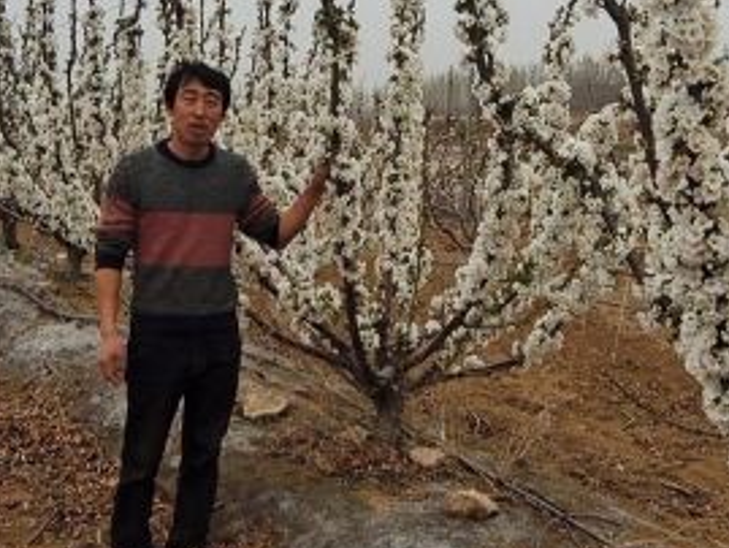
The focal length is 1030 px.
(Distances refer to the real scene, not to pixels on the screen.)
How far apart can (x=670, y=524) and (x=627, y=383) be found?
3338 millimetres

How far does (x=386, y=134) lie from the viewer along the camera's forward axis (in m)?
5.82

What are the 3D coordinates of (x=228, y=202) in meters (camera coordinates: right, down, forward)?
(-0.64, -0.34, 4.83)

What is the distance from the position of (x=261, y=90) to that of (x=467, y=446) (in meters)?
3.29

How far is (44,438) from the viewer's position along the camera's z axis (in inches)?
280

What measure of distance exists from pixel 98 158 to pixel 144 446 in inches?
208

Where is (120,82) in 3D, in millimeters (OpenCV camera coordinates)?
(-2231, -1747, 9220)

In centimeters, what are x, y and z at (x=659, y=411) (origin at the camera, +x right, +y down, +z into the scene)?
(231, 106, 831)

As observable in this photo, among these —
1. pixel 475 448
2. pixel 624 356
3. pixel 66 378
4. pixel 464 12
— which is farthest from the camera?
pixel 624 356

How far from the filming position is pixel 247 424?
21.0 ft

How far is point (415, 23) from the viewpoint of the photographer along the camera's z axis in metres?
5.40

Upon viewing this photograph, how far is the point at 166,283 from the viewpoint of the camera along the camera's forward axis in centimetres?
472

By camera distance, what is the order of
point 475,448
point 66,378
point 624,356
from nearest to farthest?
1. point 475,448
2. point 66,378
3. point 624,356

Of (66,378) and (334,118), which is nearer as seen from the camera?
(334,118)

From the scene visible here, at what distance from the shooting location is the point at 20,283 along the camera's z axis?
10793 millimetres

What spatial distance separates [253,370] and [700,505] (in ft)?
10.7

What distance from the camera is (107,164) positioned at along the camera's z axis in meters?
9.51

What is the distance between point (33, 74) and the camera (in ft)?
39.5

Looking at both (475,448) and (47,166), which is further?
(47,166)

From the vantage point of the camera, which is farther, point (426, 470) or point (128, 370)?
point (426, 470)

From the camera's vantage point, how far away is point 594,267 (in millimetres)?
4971

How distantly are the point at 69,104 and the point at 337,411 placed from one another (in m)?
5.35

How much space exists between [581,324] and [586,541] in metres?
5.87
